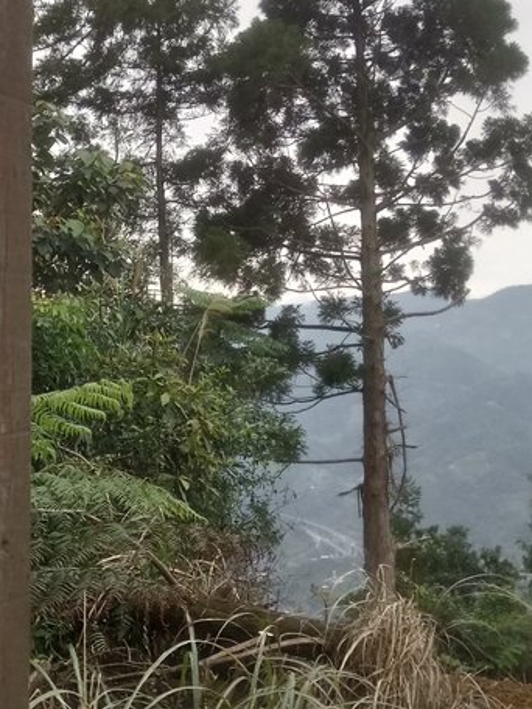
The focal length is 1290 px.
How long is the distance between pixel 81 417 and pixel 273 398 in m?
7.93

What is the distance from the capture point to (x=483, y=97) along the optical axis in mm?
16505

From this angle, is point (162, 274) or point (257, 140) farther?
point (257, 140)

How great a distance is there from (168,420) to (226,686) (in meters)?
4.70

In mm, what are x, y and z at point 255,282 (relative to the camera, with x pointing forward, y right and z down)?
(16037, -131, -903)

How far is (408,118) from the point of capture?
16.7 metres

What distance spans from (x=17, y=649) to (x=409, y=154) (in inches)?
607

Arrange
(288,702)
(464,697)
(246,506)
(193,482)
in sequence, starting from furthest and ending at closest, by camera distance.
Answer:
(246,506) > (193,482) > (464,697) > (288,702)

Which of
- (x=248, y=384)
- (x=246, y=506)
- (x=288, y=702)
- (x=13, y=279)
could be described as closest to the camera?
(x=13, y=279)

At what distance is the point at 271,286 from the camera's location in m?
16.0

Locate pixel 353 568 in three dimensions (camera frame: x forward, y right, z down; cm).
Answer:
(543, 36, 89)

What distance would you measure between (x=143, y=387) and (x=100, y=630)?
442cm

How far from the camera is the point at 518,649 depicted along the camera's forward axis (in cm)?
1027

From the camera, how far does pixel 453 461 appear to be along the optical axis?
262 feet

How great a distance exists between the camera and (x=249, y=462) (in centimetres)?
1073

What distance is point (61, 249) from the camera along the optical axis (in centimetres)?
1016

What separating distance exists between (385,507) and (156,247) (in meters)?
4.20

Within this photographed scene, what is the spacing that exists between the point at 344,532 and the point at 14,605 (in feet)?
56.2

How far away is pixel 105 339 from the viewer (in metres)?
9.61

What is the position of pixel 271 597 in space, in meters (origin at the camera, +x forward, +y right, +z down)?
(5.51, 0.02, 1.03)

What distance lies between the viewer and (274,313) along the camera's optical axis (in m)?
17.4

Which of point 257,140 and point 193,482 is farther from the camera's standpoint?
point 257,140

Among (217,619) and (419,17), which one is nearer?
(217,619)
